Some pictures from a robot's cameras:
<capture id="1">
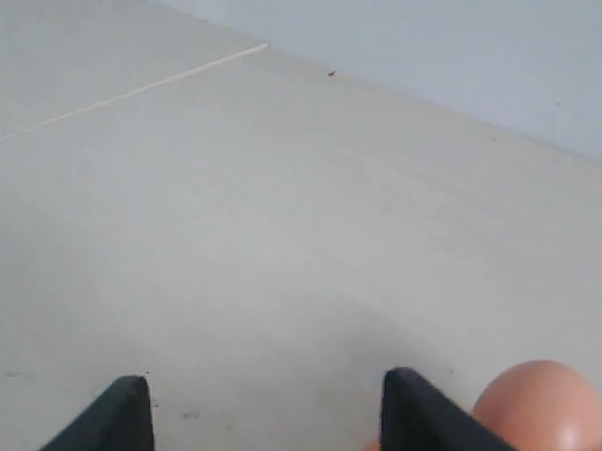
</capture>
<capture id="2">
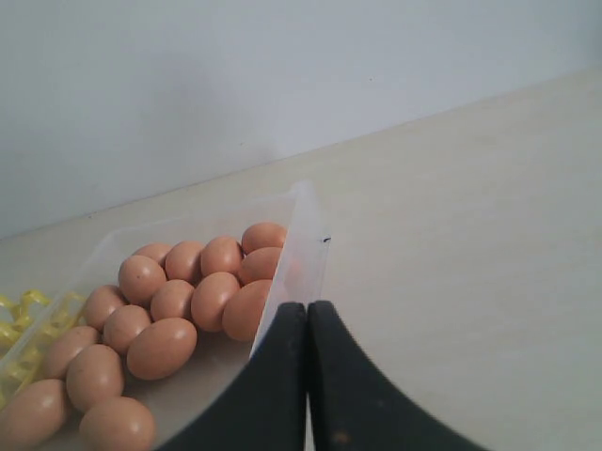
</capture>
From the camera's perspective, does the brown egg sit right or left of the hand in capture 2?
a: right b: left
b
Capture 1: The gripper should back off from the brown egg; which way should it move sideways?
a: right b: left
b
